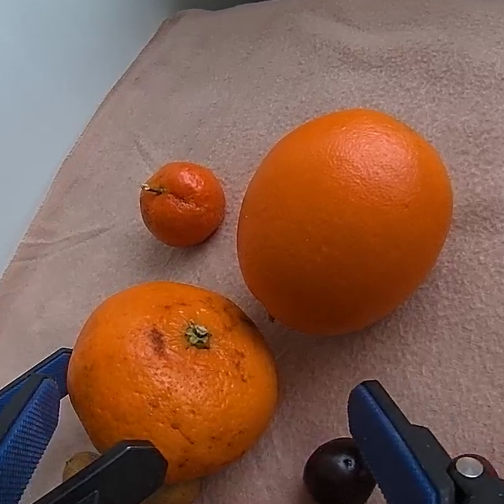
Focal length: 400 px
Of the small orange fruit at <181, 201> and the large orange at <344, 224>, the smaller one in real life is the small orange fruit.
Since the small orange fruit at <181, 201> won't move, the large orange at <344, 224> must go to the left in the image to meet it.
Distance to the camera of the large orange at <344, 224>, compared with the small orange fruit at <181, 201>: closer.
